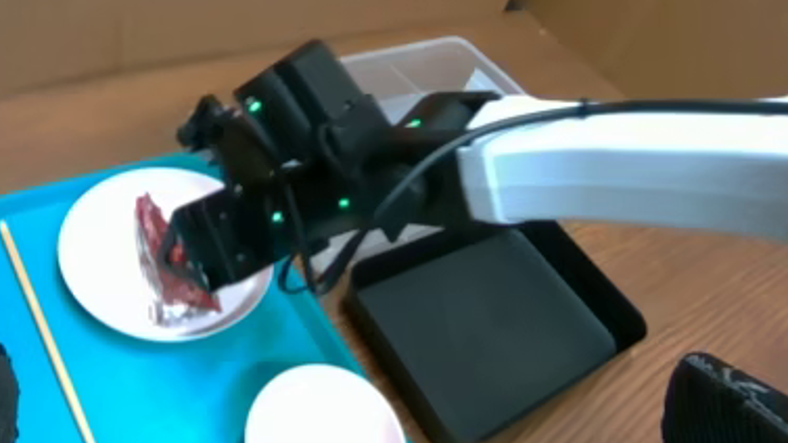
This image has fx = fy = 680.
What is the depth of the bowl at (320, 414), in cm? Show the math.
Real span ≈ 12.0 cm
Edge pixels: (245, 437), (404, 437)
Span in pixels = 404 - 245 = 159 px
Distance = focal length · real span / span in pixels = 680 · 12.0 / 159 = 51.3 cm
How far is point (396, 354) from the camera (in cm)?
58.2
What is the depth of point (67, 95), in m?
0.733
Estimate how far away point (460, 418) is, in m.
0.584
